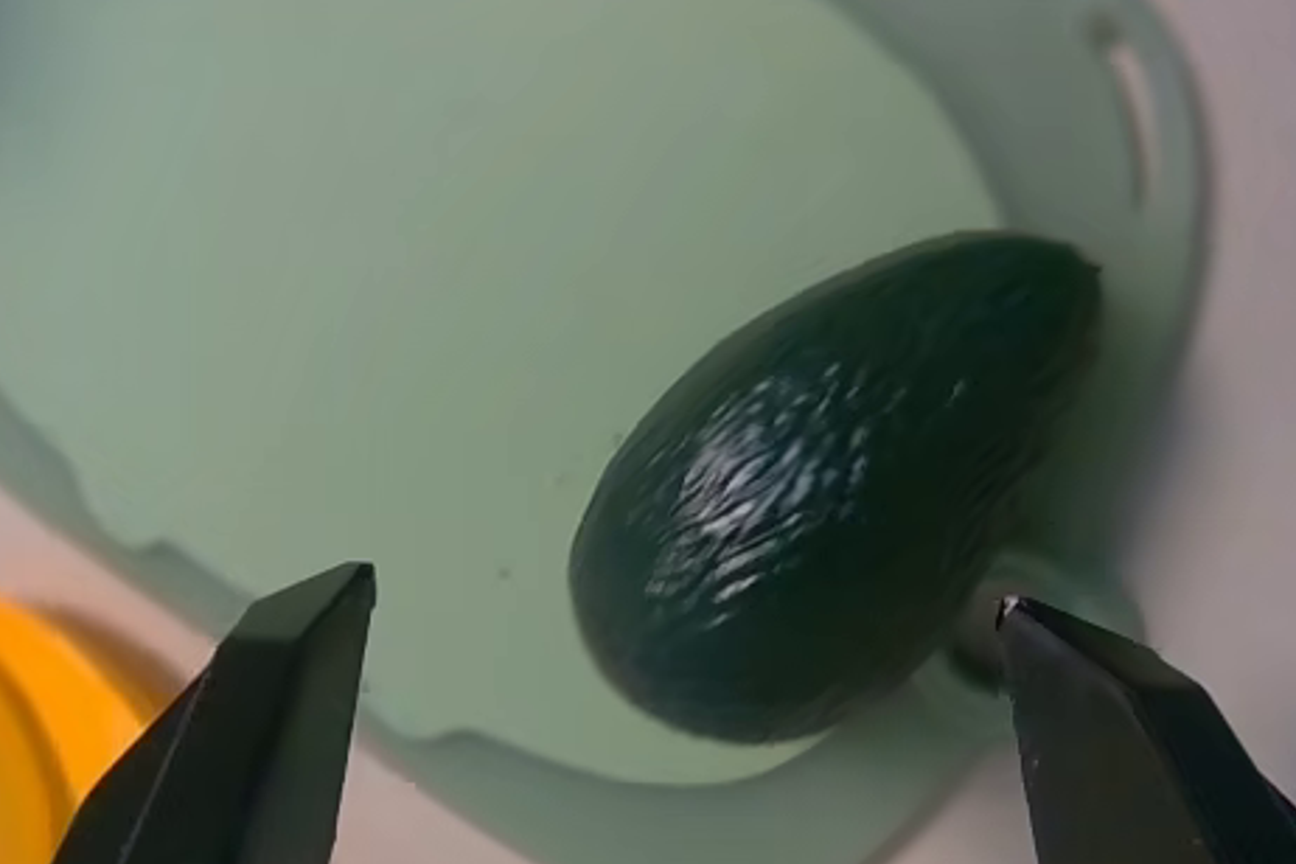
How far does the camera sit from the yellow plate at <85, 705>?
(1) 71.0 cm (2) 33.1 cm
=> 2
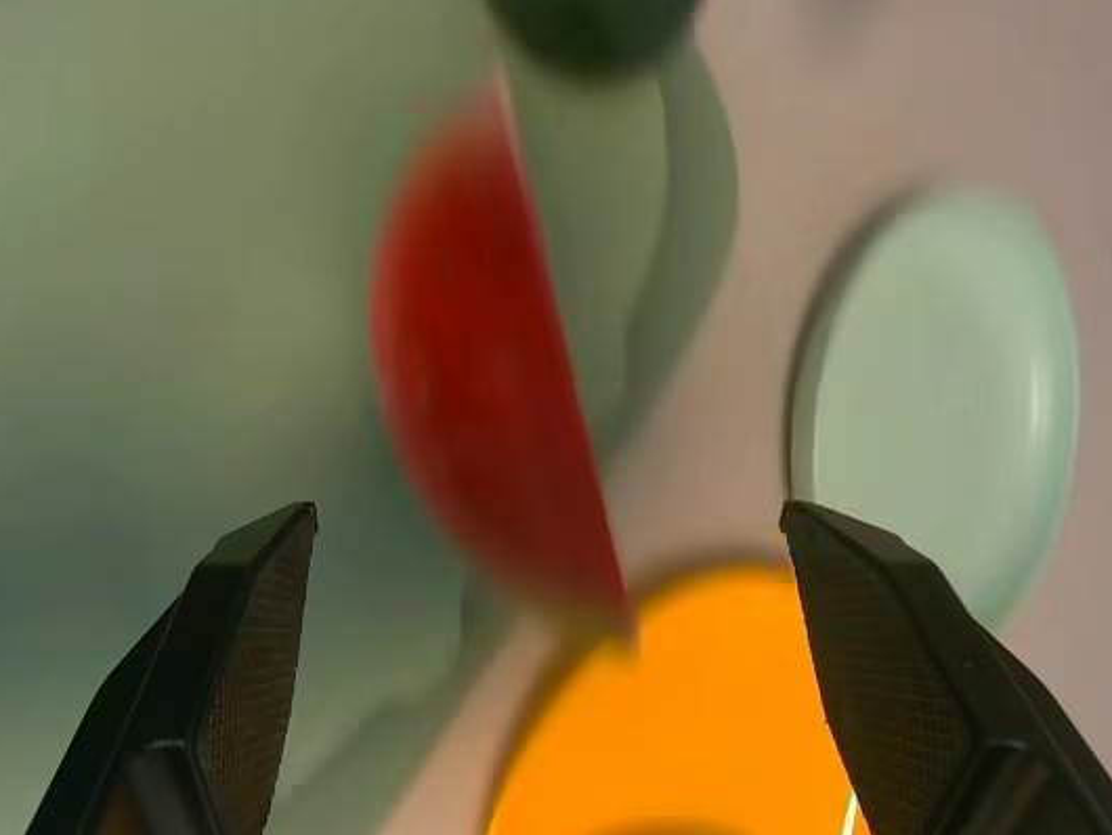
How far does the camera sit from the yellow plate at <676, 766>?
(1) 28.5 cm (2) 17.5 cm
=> 1
